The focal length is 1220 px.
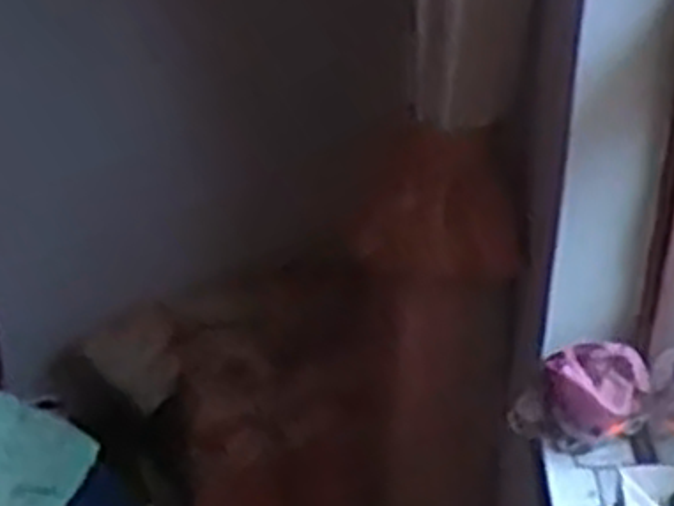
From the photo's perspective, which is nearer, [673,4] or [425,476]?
[673,4]

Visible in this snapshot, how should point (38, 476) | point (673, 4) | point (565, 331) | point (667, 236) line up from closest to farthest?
point (673, 4), point (667, 236), point (565, 331), point (38, 476)

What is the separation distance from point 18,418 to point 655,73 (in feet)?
3.077

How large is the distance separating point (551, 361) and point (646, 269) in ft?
0.456

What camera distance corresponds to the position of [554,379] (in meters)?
1.239

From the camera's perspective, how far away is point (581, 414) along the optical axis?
4.071 ft

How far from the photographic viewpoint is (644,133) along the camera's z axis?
115.1 cm

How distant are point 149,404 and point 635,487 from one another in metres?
1.152

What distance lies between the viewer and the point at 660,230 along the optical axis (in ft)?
3.888

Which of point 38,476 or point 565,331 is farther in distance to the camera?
point 38,476

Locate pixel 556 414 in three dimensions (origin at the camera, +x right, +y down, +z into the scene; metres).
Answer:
(0.228, 0.168, 1.250)

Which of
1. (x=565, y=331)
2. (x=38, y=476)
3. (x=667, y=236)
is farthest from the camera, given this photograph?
(x=38, y=476)

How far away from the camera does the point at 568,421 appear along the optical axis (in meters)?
1.248

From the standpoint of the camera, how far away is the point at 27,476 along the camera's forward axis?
156.6 centimetres

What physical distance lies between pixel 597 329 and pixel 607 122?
0.246m

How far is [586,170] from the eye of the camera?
1201mm

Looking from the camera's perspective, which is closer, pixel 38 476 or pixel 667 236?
pixel 667 236

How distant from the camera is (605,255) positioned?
125.2cm

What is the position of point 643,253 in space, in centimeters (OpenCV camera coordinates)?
(31.1, 0.0, 121.8)

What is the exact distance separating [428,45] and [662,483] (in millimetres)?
588

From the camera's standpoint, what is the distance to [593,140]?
1.175m

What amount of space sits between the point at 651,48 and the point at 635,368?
1.115 feet

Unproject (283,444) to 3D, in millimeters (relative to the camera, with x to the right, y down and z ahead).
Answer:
(-75, 274, 1756)
